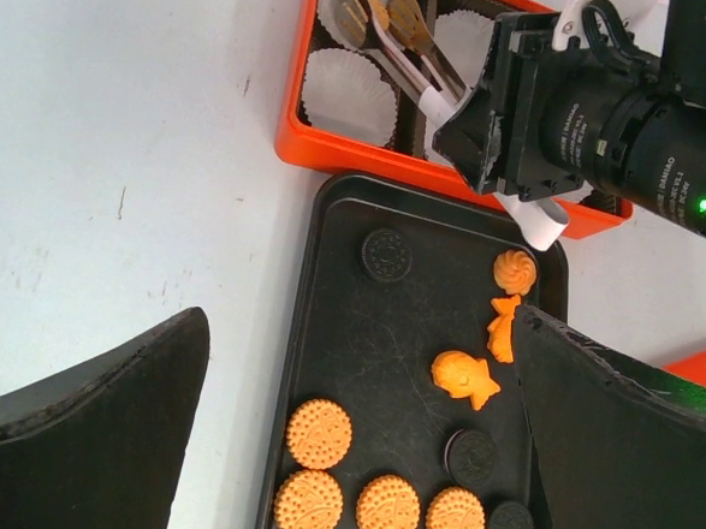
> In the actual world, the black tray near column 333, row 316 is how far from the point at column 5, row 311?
Close to 22.0 centimetres.
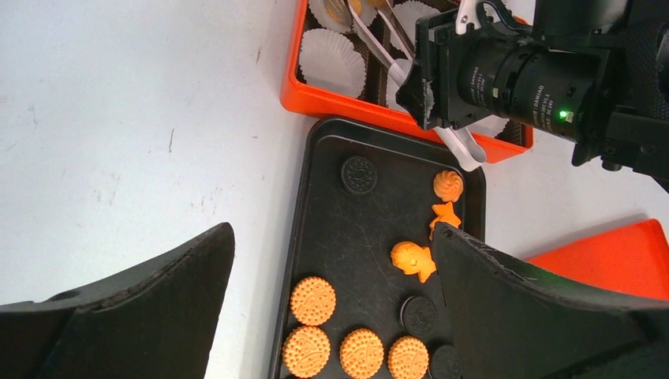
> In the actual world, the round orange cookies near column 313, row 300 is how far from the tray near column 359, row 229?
Close to 9.5 centimetres.
